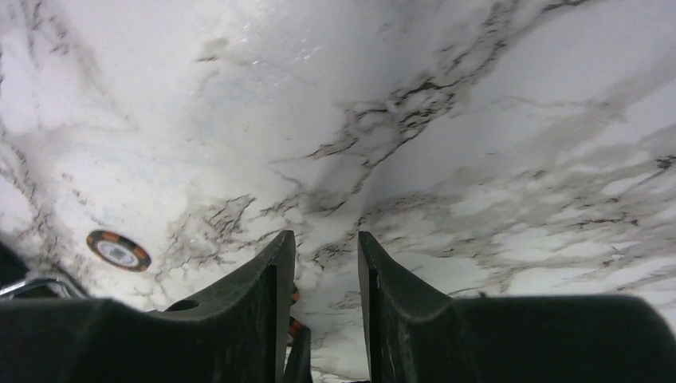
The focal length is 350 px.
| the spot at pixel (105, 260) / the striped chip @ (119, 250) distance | 0.025 metres |
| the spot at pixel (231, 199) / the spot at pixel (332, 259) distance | 0.060 metres |
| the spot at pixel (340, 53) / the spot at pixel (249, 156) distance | 0.059 metres |
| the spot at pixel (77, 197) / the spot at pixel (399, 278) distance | 0.187 metres |
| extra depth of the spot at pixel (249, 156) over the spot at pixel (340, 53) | 0.037 metres |
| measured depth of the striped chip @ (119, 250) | 0.215 metres |
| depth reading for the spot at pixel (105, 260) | 0.230 metres |
